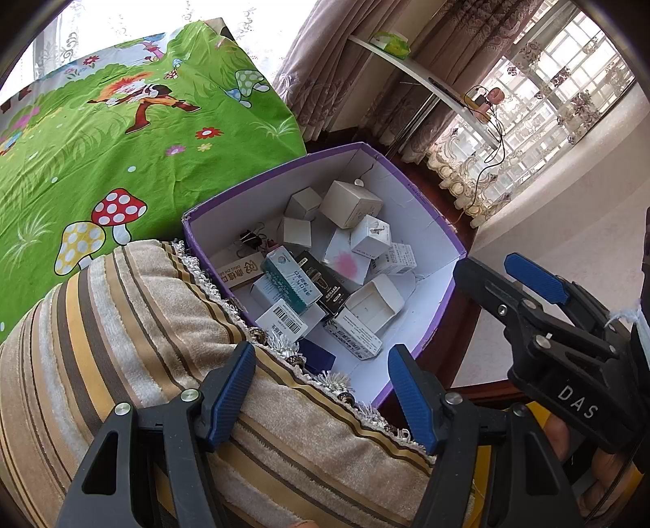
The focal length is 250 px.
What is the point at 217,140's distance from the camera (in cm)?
25.2

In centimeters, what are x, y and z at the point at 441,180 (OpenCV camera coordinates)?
(82.2, -67.8, 146.2)

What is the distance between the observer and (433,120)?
116.0 cm

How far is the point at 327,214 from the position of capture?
350mm

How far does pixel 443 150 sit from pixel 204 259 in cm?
166.6

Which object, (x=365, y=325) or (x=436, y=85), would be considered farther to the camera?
(x=436, y=85)

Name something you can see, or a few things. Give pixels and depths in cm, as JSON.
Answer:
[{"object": "striped cushion", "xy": [122, 325], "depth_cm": 9.2}]

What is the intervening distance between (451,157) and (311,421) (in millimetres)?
1704

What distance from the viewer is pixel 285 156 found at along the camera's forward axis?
0.282 metres

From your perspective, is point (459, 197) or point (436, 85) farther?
point (459, 197)

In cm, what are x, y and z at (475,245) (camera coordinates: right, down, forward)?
(96.0, -22.1, 132.5)

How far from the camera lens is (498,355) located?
783 millimetres

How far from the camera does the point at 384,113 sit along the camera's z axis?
1.304m

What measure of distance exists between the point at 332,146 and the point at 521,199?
1.185 metres

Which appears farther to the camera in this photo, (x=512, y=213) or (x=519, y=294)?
(x=512, y=213)

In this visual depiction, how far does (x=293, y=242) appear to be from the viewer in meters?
0.320

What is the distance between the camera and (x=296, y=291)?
25.7cm

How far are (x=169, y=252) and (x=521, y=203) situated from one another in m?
1.589
